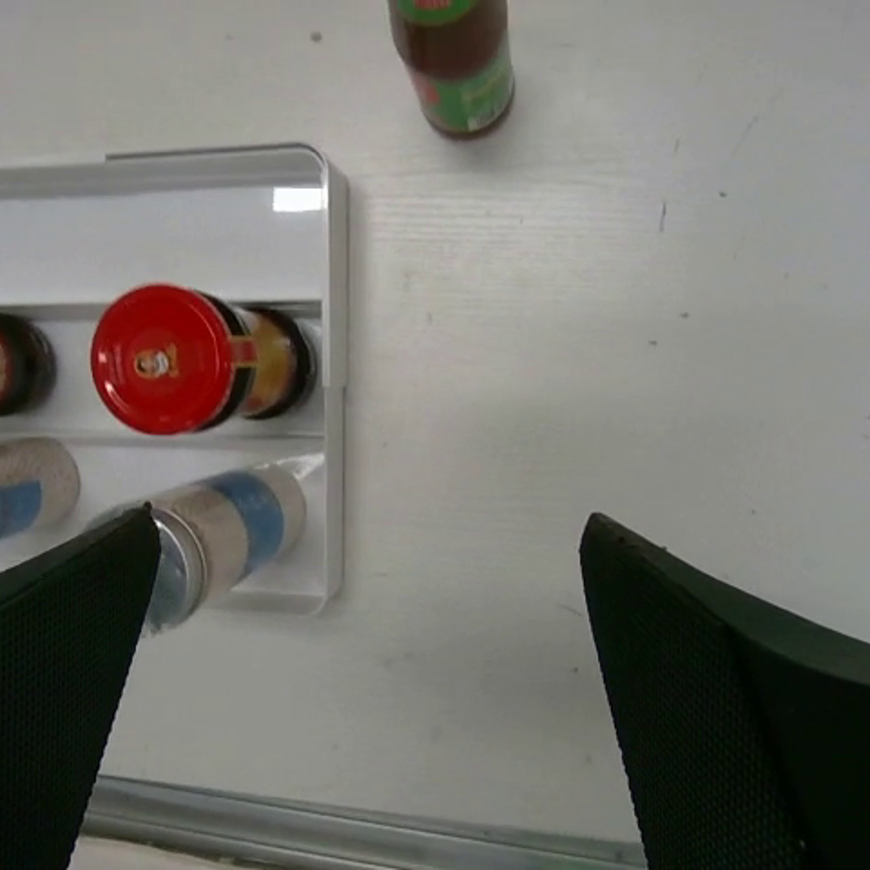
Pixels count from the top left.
Report fingertip-to-slim bottle near column 452, row 44 range. In centimetres, please. Return JSON.

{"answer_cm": 23.8}

Report fingertip-to-red lid near column 165, row 367 range. In centimetres, please. Return JSON.

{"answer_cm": 18.8}

Report fingertip-to-white tray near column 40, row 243 range. In centimetres, please. Return JSON.

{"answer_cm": 40.9}

